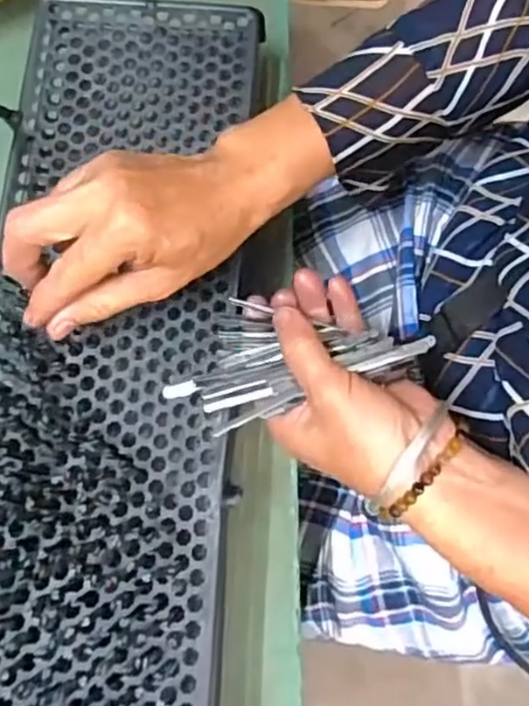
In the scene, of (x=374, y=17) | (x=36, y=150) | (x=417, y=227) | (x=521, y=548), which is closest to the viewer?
(x=521, y=548)

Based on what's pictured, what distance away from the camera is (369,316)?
501 mm

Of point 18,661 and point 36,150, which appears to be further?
point 36,150

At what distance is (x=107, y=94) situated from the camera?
410 millimetres

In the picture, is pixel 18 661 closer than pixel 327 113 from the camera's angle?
No

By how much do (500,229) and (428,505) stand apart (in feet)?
0.61

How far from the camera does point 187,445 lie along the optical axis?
0.39 m

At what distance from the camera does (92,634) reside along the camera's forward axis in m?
0.37

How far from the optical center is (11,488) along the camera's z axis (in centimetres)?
37.8

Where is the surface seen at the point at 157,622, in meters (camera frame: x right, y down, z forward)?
(-0.053, 0.131, 0.373)

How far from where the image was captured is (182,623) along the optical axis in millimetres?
375

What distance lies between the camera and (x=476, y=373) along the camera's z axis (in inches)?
16.18

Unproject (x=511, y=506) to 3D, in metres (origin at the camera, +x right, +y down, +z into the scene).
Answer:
(0.116, 0.069, 0.328)

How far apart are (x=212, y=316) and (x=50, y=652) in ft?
0.60

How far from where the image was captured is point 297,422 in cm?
35.2

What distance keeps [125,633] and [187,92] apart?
1.002 ft

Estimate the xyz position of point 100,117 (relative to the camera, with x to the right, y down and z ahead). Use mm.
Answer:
(-105, -150, 409)

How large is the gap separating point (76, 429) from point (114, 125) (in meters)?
0.18

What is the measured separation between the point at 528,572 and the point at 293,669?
180mm

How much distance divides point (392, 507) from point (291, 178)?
0.17 m

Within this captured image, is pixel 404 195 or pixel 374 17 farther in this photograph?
pixel 374 17

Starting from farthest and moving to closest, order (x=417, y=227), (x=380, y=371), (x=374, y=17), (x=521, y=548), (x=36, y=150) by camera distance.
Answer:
(x=374, y=17) → (x=417, y=227) → (x=36, y=150) → (x=380, y=371) → (x=521, y=548)

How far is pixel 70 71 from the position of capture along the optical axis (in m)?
0.41
